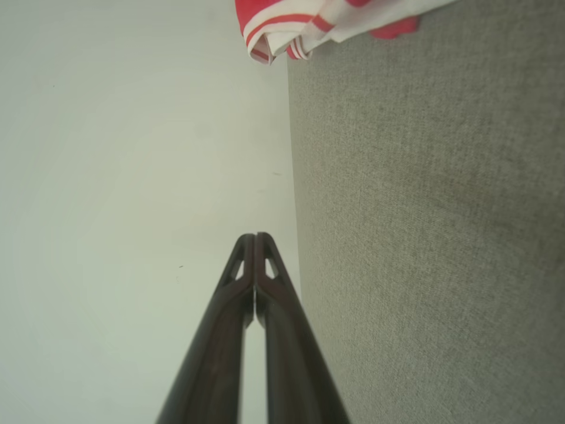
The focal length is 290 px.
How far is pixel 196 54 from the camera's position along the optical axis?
47.4cm

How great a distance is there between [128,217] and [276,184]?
0.288m

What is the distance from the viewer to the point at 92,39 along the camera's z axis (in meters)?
0.436

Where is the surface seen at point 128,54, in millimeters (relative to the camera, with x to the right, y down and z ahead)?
(-242, -247, 454)

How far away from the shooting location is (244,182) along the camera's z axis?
22.15 inches

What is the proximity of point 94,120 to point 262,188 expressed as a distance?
30.9cm

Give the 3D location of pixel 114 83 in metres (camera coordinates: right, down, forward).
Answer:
(-0.271, -0.206, 0.462)

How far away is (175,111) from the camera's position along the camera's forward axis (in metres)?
0.494

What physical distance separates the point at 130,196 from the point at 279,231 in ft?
0.973

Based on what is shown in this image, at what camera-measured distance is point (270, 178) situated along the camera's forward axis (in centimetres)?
57.3

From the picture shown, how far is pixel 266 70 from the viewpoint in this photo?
505 millimetres

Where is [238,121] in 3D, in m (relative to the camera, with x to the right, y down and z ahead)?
(-0.079, -0.159, 0.523)

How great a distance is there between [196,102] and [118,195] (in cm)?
21.7

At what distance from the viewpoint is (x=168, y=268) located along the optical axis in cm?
57.7

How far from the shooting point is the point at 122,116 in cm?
47.9

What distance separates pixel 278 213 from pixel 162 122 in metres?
0.273

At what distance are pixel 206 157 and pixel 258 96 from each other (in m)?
0.141

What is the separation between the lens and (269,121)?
536mm
